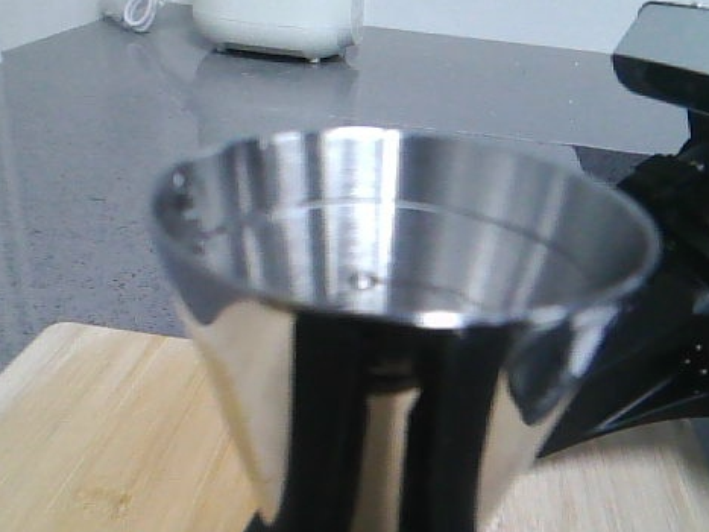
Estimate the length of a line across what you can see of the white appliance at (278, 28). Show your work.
True size: about 20.6 cm
Endpoints: (198, 28), (359, 28)
Apparent size = 359 - 198 = 161 px
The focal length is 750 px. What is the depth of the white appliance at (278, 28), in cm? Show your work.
Depth = focal length * true size / apparent size = 750 * 20.6 / 161 = 96.0 cm
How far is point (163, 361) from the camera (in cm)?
31.7
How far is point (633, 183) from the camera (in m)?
0.280
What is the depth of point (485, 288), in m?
0.115
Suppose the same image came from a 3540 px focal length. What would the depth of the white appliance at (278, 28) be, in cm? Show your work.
Depth = focal length * true size / apparent size = 3540 * 20.6 / 161 = 452.9 cm
